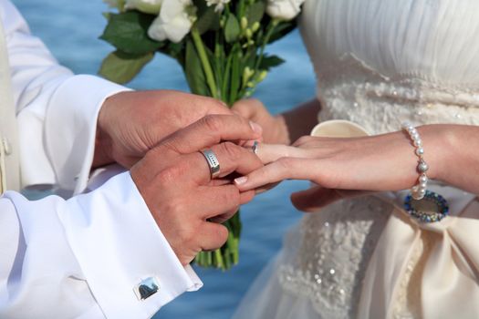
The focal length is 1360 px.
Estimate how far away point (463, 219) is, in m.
1.14
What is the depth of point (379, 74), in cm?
118.4
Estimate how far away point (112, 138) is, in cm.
110.1
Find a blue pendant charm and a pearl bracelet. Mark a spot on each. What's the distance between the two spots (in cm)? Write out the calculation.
Blue pendant charm: at (430, 205), depth ≈ 114.7 cm
Pearl bracelet: at (421, 162), depth ≈ 106.6 cm
Difference across the image ≈ 4.1 cm
Depth difference = 114.7 - 106.6 = 8.1 cm
Total distance = √(difference across the image² + depth difference²) = √(4.1² + 8.1²) = 9.1 cm
